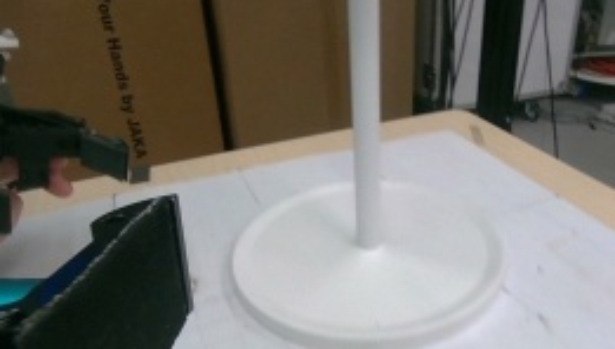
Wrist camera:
Q1. camera to the spot at (220, 20) distance pls
Tell me briefly.
A1. Looks like 176 cm.

Q2. camera to the spot at (20, 10) distance pls
Tell me briefly.
A2. Looks like 167 cm.

Q3. camera to the spot at (302, 343) distance pls
Tell me briefly.
A3. Looks like 32 cm.

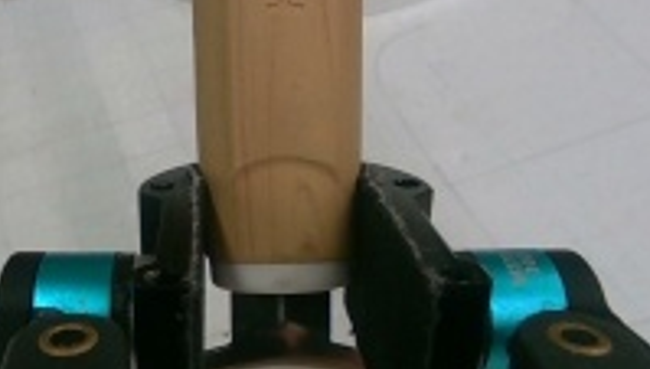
Q4. camera to the spot at (485, 282) distance pls
Tell me briefly.
A4. Looks like 7 cm.

Q5. camera to the spot at (403, 246) distance pls
Tell me briefly.
A5. Looks like 8 cm.

Q6. camera to the spot at (14, 246) distance pls
Tell me briefly.
A6. Looks like 23 cm.

